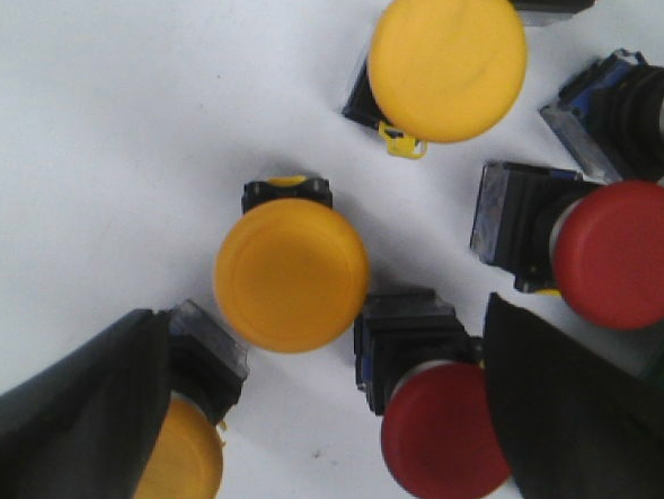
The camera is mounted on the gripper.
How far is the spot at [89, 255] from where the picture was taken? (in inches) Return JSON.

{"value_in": 8.1}

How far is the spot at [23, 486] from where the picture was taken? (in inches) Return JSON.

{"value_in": 2.5}

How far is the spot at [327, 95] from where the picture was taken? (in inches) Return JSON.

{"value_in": 7.9}

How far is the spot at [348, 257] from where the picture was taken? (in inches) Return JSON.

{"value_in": 5.3}

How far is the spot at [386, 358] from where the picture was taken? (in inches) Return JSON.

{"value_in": 7.1}

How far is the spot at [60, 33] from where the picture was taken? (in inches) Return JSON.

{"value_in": 7.4}

